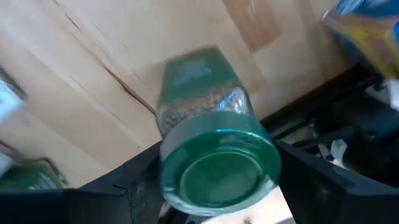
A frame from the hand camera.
fingertips → the green-lidded jar near 209,149 (inches) = 1.6
